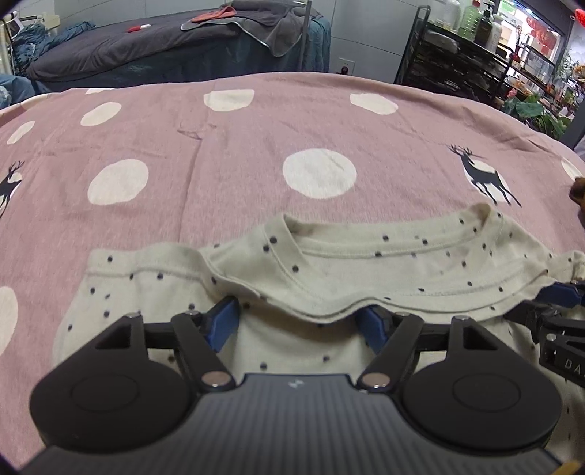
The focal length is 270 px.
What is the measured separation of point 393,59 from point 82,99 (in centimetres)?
133.4

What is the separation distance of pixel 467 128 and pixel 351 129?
0.193m

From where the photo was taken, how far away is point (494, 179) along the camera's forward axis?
257mm

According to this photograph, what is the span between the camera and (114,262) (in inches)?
6.25

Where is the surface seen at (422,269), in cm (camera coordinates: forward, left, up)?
(18.0, -9.3, -2.7)

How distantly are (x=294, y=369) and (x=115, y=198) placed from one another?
0.207 metres

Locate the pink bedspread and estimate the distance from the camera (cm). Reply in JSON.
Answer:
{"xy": [238, 146], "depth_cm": 26.1}

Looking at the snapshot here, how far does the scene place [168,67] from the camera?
689 mm

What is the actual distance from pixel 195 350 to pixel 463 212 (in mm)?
225

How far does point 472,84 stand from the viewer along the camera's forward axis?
0.707 meters

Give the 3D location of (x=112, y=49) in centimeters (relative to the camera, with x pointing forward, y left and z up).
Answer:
(65.4, 68.5, 68.8)

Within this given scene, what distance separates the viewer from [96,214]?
0.630 feet

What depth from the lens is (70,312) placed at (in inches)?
4.99

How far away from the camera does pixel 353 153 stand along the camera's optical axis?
0.264 meters

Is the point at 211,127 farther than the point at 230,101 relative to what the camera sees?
No

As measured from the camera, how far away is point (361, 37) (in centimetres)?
105.9

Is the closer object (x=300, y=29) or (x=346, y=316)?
(x=346, y=316)

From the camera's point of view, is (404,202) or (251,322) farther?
(404,202)
